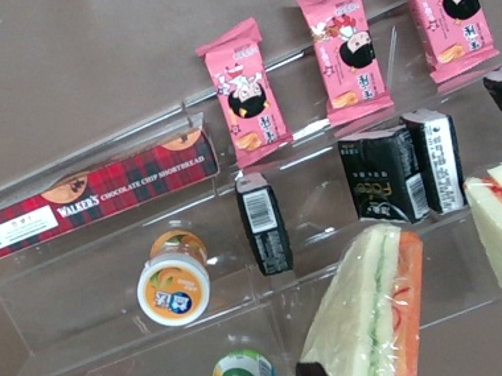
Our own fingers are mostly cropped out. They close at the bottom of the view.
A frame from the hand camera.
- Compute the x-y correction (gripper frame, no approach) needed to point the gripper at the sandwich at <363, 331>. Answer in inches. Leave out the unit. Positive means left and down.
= -5.1, 2.4
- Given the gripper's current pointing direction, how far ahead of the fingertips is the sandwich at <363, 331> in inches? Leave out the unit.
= 6.9
